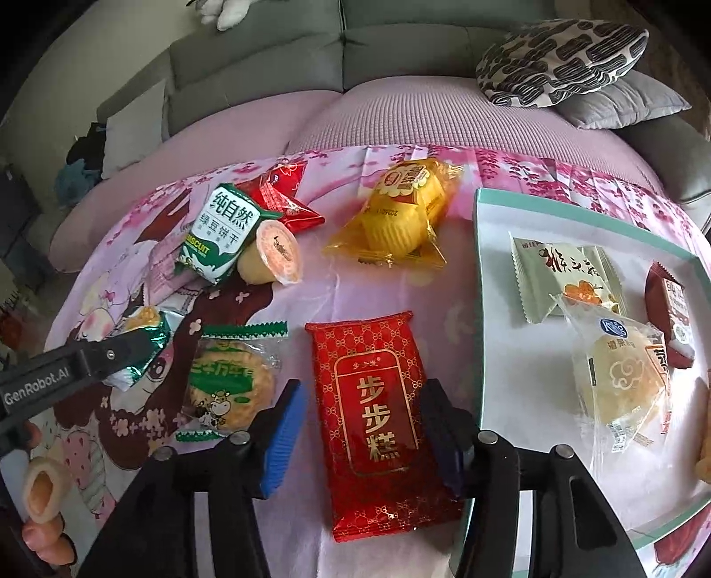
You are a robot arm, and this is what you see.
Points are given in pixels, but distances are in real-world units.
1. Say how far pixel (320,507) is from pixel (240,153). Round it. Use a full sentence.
The segment joining pixel (320,507) and pixel (240,153) has a length of 52 cm.
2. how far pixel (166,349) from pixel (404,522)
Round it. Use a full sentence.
Pixel (166,349) and pixel (404,522) are 20 cm apart.
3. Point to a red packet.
(373,414)
